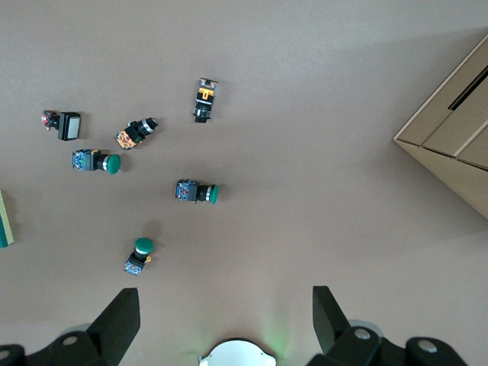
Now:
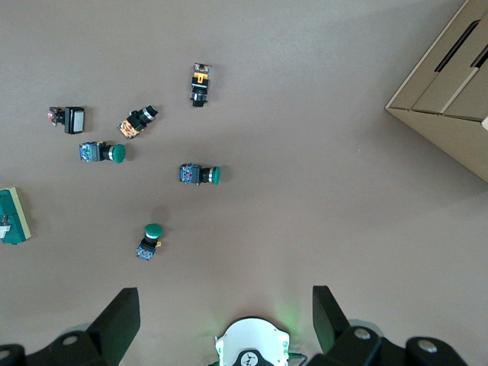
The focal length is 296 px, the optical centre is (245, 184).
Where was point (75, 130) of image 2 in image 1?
[69, 136]
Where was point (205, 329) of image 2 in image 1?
[190, 348]
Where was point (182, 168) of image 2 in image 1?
[179, 184]
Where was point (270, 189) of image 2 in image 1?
[268, 212]
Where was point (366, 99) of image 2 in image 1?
[374, 128]
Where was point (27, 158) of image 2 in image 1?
[15, 160]
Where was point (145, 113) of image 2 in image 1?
[144, 125]
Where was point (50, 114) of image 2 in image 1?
[44, 118]
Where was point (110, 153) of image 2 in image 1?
[104, 163]
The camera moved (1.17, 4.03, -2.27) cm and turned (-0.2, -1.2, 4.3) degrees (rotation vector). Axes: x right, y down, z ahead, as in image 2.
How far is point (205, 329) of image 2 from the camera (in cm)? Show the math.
Same point in image 1: (190, 348)
Lens distortion: small
Without the rotation = (190, 348) rotated by (0.2, 1.2, -4.3) degrees = (209, 350)
Parallax in y = 350 - 329 = 21 px
Pixels from centre = 350 - 184 = 166 px
Depth = (focal length * move down - pixels from centre * move ahead) / parallax = (296 * 4.03 - 166 * (-2.27)) / 21 = (1192.88 - (-376.82)) / 21 = 1569.7 / 21 = 74.7 cm
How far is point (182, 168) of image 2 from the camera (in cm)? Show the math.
Same point in image 1: (179, 184)
Lens distortion: small
Without the rotation = (179, 184) rotated by (0.2, 1.2, -4.3) degrees = (186, 188)
Parallax in y = 188 - 168 = 20 px
Pixels from centre = 188 - 184 = 4 px
Depth = (focal length * move down - pixels from centre * move ahead) / parallax = (296 * 4.03 - 4 * (-2.27)) / 20 = (1192.88 - (-9.08)) / 20 = 1201.96 / 20 = 60.1 cm
